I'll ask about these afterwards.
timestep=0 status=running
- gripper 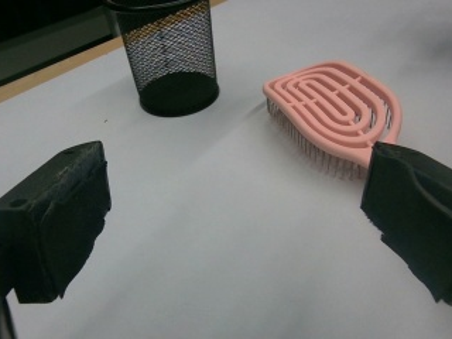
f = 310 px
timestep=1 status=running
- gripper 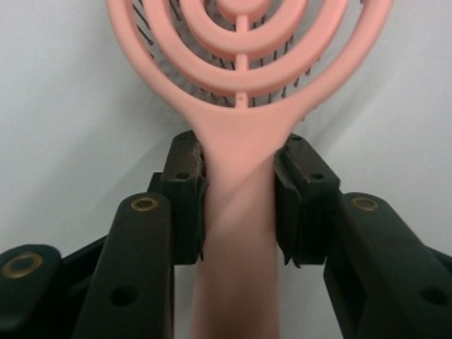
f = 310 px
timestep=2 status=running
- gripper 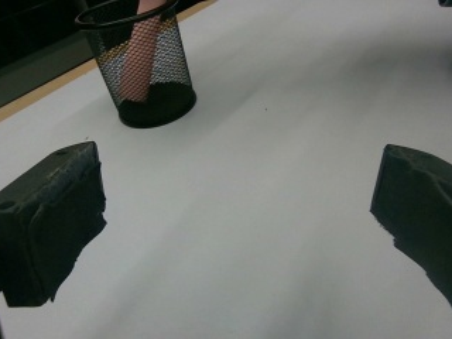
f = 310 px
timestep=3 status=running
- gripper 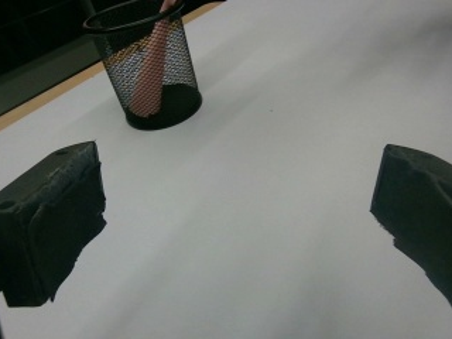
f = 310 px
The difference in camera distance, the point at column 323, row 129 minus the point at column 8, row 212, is 19.1 cm.
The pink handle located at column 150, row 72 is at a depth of 26.3 cm.
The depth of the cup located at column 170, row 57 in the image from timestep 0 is 25.5 cm.
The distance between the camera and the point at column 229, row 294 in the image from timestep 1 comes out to 8.5 cm.
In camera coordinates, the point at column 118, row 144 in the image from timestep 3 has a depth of 28.7 cm.
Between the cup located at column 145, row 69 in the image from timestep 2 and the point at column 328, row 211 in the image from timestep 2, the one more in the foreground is the point at column 328, row 211 in the image from timestep 2.
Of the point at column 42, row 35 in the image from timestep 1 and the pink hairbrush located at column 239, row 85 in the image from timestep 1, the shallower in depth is the pink hairbrush located at column 239, row 85 in the image from timestep 1.
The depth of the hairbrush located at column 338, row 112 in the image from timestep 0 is 21.9 cm.
